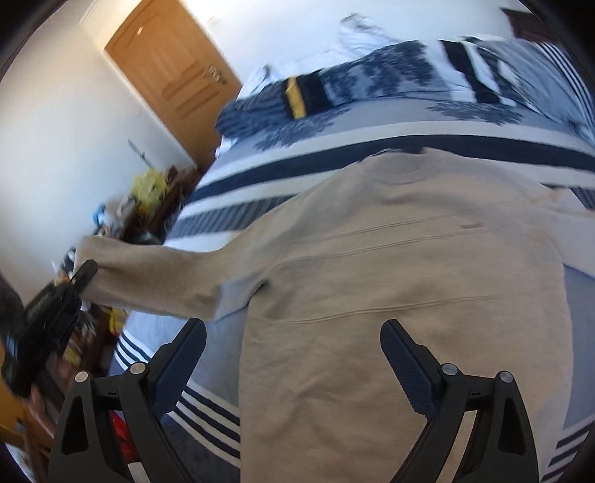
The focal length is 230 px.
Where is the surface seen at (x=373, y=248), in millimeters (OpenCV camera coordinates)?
(105, -10, 287)

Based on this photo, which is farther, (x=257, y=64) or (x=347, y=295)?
(x=257, y=64)

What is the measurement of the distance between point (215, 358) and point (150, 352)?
0.197 metres

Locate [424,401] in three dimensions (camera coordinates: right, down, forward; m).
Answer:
(0.047, 0.053, 0.061)

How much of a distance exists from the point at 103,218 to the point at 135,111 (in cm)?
121.7

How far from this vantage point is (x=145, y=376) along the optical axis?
61 millimetres

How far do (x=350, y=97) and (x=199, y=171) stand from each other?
2.094 m

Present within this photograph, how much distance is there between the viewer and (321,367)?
228 mm

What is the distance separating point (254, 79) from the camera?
3.068 feet

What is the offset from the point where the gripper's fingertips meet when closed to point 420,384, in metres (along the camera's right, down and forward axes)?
(0.046, 0.011, -0.063)

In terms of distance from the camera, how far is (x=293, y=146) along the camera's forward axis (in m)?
0.614

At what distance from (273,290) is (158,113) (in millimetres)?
2487

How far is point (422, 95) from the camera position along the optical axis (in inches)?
19.71

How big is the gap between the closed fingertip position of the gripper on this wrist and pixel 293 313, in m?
0.159

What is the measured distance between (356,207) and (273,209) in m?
0.169

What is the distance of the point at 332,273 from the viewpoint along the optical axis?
294 mm

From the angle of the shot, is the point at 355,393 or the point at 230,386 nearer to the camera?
the point at 355,393

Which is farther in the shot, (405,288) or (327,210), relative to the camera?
(327,210)

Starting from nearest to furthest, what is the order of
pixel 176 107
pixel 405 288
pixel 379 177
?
pixel 405 288 < pixel 379 177 < pixel 176 107

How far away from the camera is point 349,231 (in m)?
0.322

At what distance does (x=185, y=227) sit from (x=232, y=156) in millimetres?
356

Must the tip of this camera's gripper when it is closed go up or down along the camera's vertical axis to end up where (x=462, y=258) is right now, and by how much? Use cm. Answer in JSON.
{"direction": "up", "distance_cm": 3.5}

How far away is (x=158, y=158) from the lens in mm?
1890

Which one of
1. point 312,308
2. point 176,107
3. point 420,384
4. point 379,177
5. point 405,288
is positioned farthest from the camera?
point 176,107

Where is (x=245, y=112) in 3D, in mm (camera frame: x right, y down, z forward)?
(-188, -570, 769)

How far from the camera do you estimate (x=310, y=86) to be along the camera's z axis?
65.3 cm

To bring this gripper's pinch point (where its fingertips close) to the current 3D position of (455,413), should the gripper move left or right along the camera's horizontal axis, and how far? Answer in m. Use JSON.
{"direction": "right", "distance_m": 0.048}
